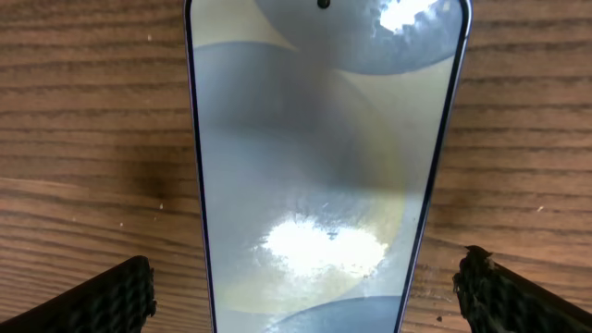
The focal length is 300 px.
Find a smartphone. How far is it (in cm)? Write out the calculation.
Pixel: (324, 166)
Edge pixels: (198, 166), (437, 166)
Size in pixels = 437 - 198 = 239 px
Real size ≈ 7.6 cm
Distance from the camera = focal length × real size / size in pixels = 300 × 7.6 / 239 = 9.5 cm
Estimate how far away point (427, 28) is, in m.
0.078
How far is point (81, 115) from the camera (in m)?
0.102
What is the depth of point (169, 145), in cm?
10.4
